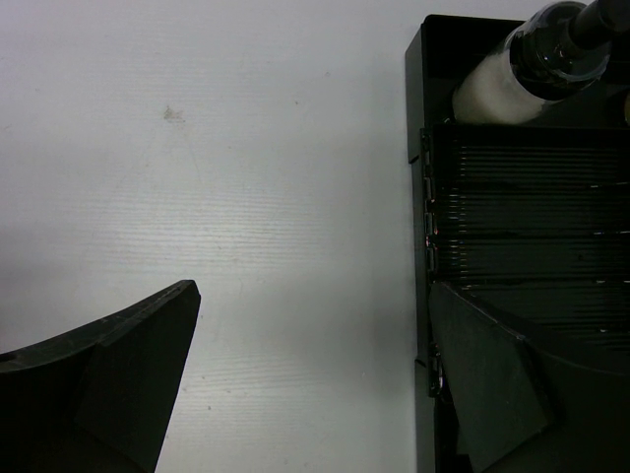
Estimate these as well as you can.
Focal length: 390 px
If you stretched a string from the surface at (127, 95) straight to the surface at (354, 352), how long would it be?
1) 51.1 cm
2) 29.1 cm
2

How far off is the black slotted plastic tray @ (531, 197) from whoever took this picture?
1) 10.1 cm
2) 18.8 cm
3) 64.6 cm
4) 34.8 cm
4

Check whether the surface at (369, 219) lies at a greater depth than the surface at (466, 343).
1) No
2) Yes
2

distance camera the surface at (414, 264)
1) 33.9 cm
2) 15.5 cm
1

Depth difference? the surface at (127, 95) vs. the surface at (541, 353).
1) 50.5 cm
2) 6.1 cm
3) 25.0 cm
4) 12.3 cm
3

